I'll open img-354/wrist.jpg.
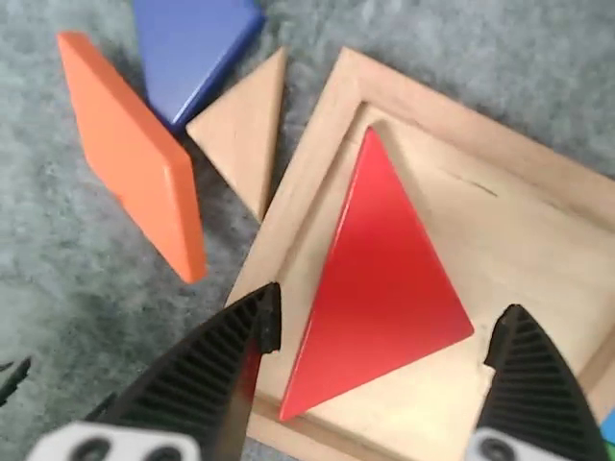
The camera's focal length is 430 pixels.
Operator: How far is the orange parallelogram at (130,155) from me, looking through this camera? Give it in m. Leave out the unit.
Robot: 0.12
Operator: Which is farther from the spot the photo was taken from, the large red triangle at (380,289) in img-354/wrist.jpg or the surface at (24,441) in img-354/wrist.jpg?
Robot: surface at (24,441) in img-354/wrist.jpg
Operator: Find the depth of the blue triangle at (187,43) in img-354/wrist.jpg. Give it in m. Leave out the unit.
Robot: 0.12
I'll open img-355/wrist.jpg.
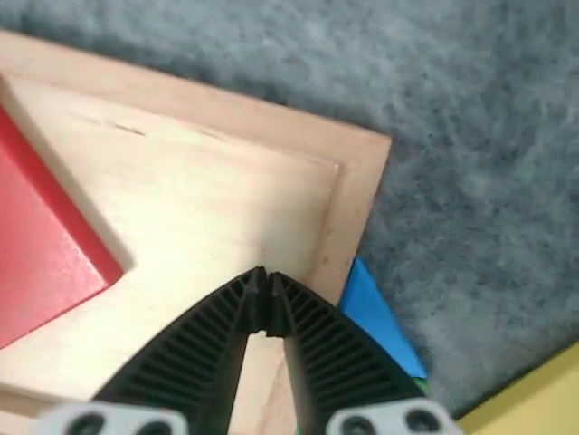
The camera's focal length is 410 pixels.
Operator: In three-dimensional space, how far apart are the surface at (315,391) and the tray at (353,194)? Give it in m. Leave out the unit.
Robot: 0.05
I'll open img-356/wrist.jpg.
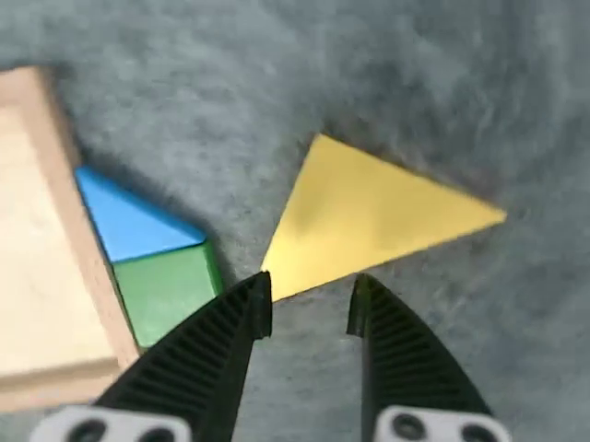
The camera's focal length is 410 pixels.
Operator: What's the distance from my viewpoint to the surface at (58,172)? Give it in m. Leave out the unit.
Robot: 0.14
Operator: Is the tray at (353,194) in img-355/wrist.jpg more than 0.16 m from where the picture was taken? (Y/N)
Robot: N.
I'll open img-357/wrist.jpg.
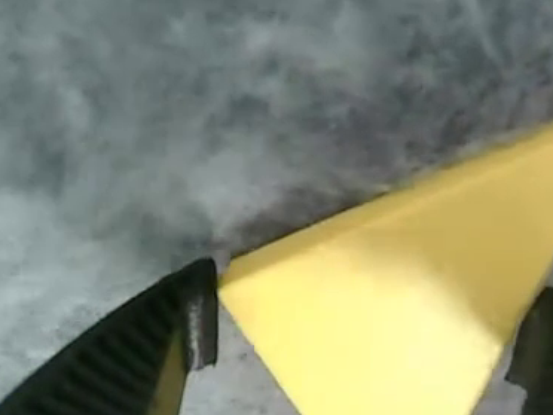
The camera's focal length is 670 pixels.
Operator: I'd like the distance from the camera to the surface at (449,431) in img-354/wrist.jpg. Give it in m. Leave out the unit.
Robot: 0.15
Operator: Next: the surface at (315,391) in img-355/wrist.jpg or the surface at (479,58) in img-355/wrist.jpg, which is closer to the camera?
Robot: surface at (315,391) in img-355/wrist.jpg
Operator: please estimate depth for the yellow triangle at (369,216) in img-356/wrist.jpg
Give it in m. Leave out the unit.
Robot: 0.14
